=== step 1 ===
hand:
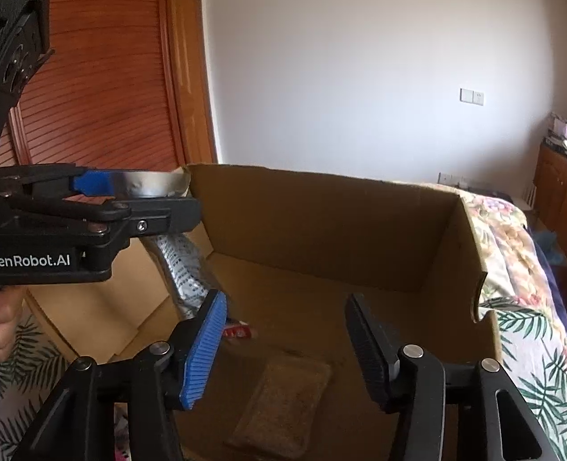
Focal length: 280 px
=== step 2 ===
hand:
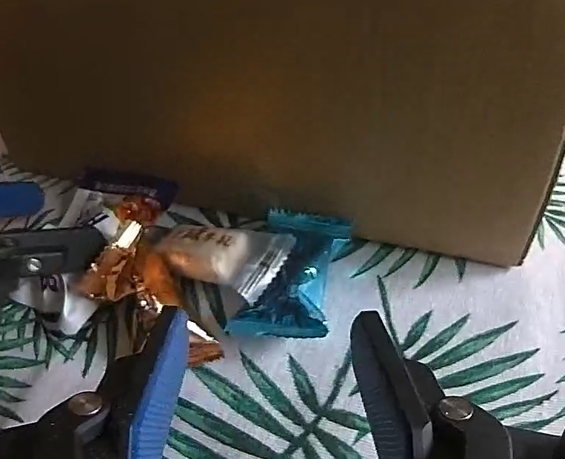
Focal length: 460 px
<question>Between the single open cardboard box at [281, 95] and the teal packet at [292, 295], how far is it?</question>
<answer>2.8 inches</answer>
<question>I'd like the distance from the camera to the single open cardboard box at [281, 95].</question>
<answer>6.3 inches</answer>
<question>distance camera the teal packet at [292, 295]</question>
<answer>6.5 inches</answer>
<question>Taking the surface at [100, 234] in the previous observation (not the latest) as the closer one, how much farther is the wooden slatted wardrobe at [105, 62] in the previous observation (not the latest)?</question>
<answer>23.9 inches</answer>
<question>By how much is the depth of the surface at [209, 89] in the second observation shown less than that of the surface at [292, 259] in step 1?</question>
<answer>5.7 inches</answer>
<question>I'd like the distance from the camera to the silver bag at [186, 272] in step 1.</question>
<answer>6.3 inches</answer>
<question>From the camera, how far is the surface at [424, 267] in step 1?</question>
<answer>9.6 inches</answer>
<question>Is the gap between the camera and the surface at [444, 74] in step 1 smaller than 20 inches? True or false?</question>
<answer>false</answer>
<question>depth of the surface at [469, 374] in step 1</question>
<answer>2.4 inches</answer>
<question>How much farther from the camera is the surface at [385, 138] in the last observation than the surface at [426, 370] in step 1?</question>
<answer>3.7 inches</answer>
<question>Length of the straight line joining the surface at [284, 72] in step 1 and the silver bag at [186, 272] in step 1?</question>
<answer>76.0 inches</answer>
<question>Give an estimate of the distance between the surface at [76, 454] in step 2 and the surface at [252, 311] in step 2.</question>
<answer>4.1 inches</answer>
